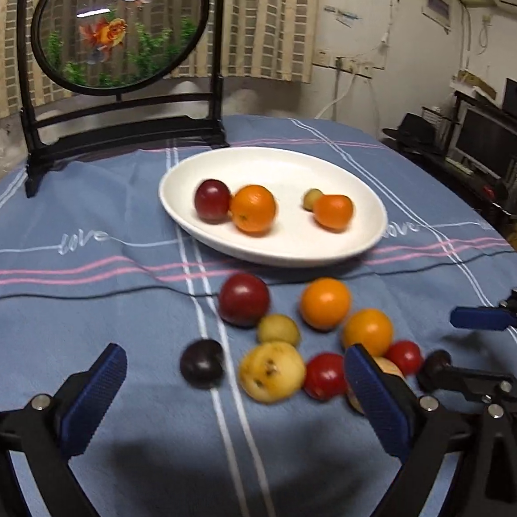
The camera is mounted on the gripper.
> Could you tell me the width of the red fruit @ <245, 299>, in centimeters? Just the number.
3.5
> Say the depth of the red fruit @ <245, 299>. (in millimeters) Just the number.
179
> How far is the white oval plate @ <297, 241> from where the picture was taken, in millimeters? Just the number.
263
